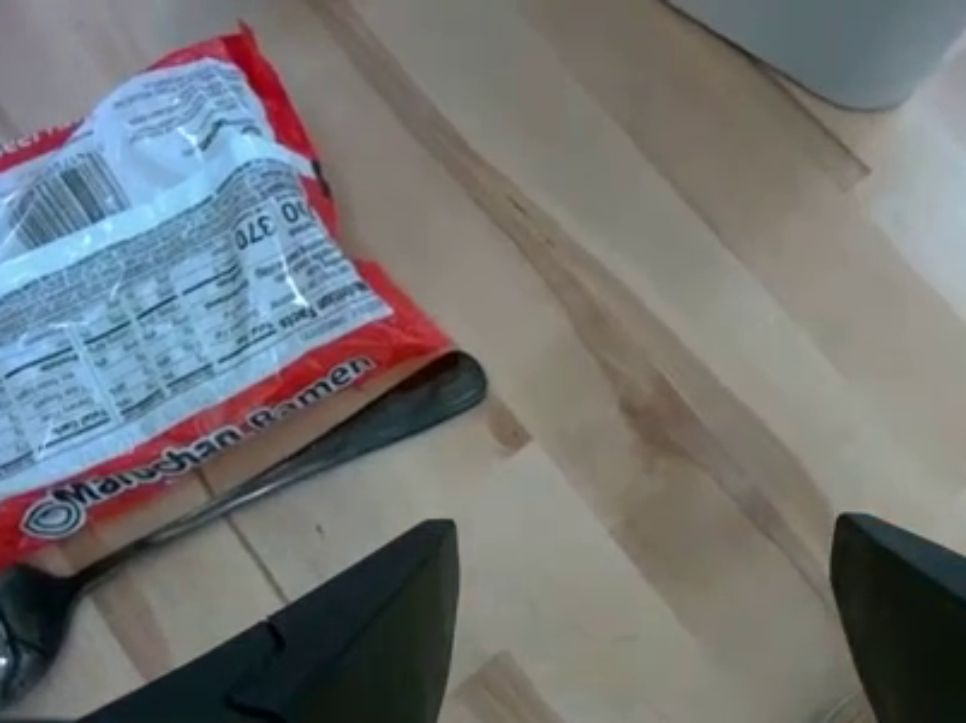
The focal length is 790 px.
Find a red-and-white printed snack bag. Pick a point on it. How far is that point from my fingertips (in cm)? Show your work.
Where the fingertips would meet: at (666, 562), depth: about 10.9 cm
Red-and-white printed snack bag: at (130, 303), depth: about 21.5 cm
Forward = object depth - fingertip depth = 21.5 - 10.9 = 10.6 cm
Right of the fingertips: about -13.8 cm
Down from the fingertips: about -5.3 cm
Total distance = sqrt(forward^2 + right^2 + down^2) = sqrt(10.6^2 + (-13.8)^2 + (-5.3)^2) = 18.2 cm
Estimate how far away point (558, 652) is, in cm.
22.7
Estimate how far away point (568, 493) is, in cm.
23.7
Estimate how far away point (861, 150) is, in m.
0.27
